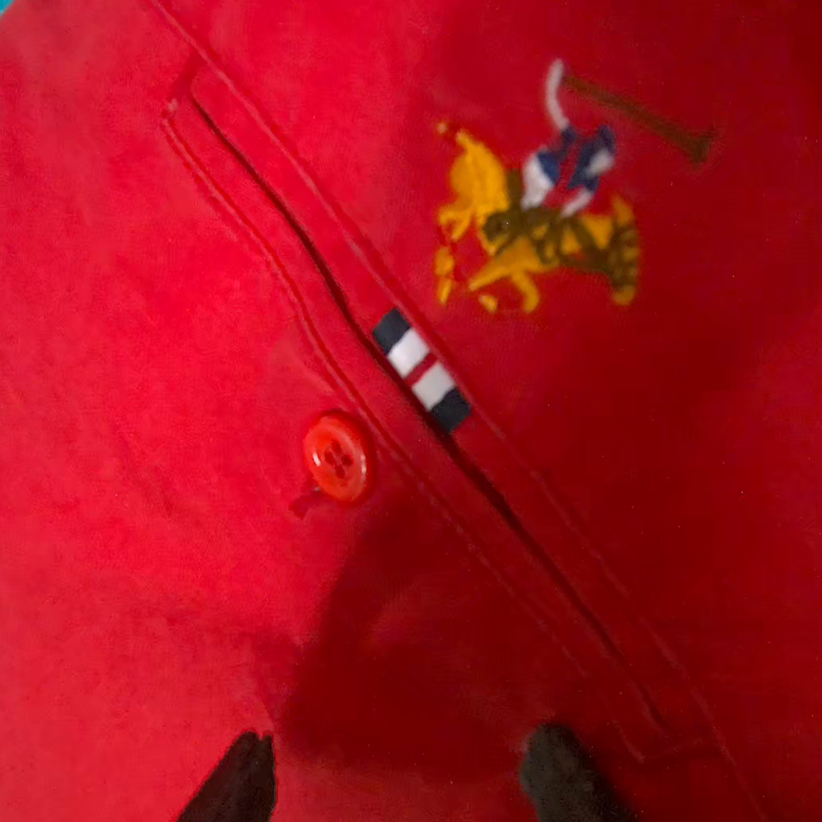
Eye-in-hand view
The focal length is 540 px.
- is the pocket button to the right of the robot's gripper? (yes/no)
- no
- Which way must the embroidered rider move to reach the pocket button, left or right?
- left
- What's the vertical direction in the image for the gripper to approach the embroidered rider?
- up
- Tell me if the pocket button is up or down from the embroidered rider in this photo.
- down
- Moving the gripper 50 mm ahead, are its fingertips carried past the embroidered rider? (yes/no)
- yes
